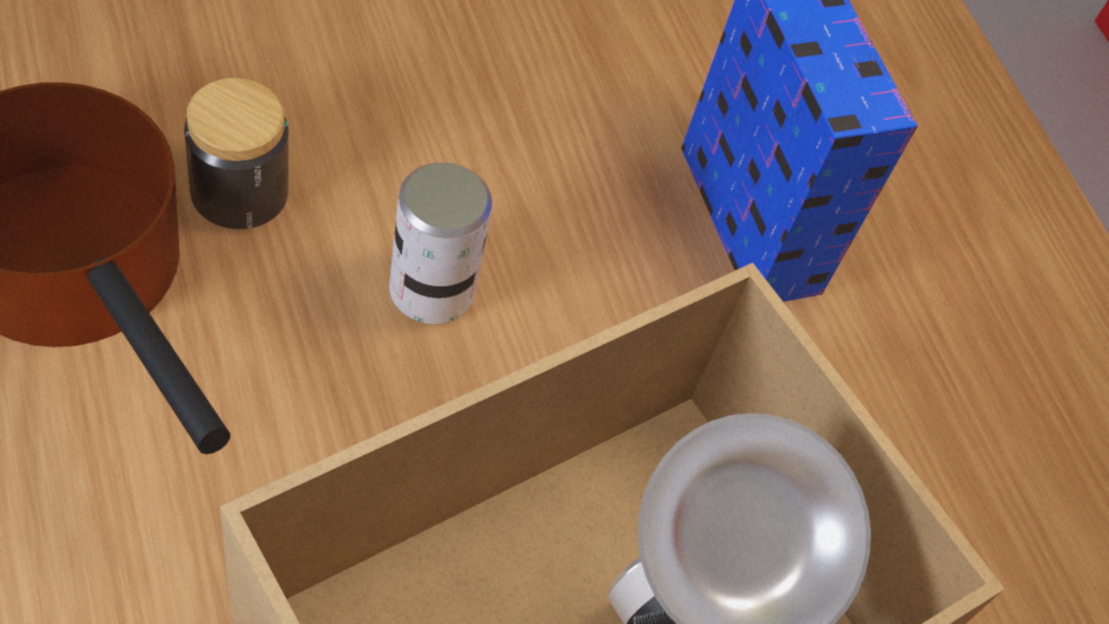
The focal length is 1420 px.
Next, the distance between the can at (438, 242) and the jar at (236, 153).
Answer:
0.165 metres
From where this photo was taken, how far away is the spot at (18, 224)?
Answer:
1.070 metres
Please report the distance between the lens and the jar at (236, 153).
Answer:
1.023 metres
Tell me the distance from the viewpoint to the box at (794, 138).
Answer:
1.015 metres
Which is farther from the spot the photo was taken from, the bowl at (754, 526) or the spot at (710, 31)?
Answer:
the spot at (710, 31)
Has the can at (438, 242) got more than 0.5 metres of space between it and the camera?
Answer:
yes
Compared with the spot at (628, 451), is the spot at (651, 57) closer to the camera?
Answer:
no
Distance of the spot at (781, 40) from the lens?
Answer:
1.009 metres
